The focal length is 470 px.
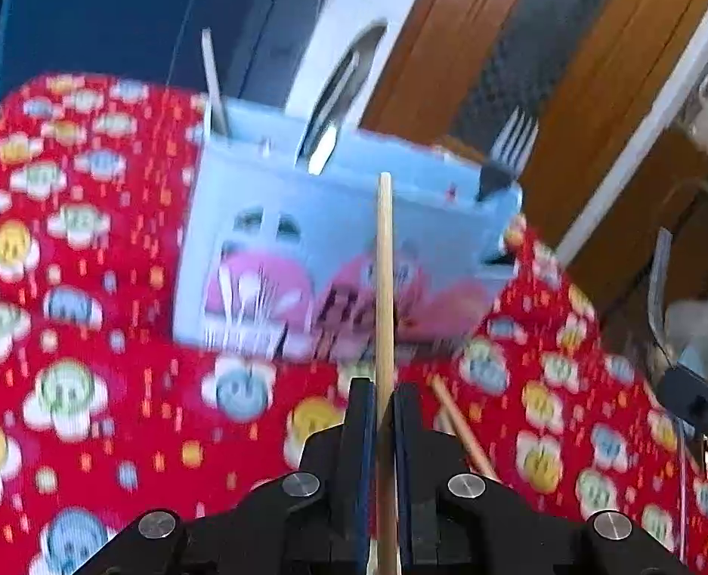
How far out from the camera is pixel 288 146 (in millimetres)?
238

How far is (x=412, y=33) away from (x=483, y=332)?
4.397 feet

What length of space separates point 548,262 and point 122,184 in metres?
0.415

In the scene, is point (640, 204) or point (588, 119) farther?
point (588, 119)

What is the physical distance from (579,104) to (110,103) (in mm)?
1444

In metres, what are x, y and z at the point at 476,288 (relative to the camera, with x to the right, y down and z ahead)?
(0.070, 0.001, 0.262)

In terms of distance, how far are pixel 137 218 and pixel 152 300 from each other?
62 mm

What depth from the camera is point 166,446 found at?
0.606 feet

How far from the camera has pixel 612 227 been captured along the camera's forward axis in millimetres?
1331

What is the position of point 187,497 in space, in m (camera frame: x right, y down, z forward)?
(-0.070, 0.087, 0.171)

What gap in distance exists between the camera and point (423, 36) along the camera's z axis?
53.95 inches

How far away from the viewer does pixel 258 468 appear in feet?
0.635

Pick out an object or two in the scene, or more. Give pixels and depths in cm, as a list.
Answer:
- chopstick (384, 283): 14.6 cm

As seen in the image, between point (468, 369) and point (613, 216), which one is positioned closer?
point (468, 369)

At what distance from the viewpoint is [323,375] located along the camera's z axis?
251 millimetres

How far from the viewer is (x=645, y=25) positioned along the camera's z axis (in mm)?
1118

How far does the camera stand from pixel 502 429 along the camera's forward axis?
0.860 ft

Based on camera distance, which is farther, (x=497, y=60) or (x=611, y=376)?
(x=497, y=60)
